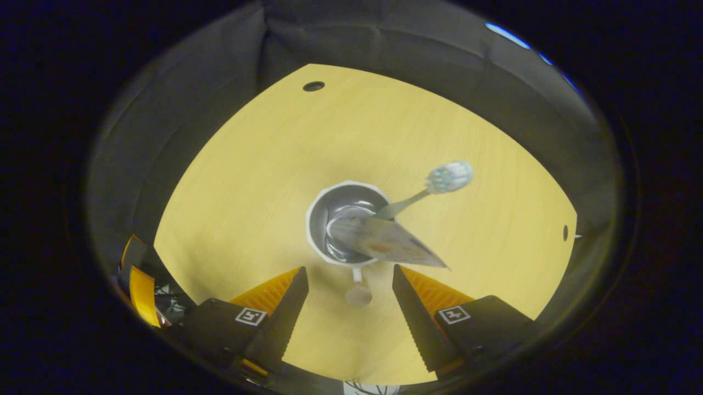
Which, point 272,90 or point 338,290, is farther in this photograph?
point 272,90

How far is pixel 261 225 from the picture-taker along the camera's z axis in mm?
242

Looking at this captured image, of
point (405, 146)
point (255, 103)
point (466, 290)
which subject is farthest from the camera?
point (255, 103)

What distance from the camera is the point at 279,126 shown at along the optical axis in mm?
283

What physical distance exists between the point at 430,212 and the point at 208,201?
14.65 inches

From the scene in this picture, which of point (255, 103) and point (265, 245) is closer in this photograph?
point (265, 245)

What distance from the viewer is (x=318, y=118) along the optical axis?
0.921 ft

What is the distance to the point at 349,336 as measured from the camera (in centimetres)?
20.2

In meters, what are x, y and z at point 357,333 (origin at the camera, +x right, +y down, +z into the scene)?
(0.013, 0.190, 0.202)

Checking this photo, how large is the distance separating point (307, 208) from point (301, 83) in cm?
36.8

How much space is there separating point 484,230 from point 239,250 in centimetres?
37.9

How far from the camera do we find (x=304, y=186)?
9.88 inches

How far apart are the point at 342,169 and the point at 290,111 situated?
196 millimetres

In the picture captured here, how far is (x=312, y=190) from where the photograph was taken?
249mm

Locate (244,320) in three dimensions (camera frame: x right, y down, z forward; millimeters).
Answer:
(-52, 60, 63)

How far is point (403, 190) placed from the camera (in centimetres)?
24.2

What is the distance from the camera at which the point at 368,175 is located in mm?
249

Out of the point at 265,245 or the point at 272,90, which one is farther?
the point at 272,90

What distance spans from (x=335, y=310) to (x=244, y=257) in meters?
0.160

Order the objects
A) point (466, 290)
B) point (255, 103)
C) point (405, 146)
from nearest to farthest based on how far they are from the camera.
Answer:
1. point (466, 290)
2. point (405, 146)
3. point (255, 103)

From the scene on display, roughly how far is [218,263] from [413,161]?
0.364 meters

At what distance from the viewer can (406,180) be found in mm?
245

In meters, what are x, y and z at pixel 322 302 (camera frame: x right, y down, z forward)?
(-0.035, 0.135, 0.216)
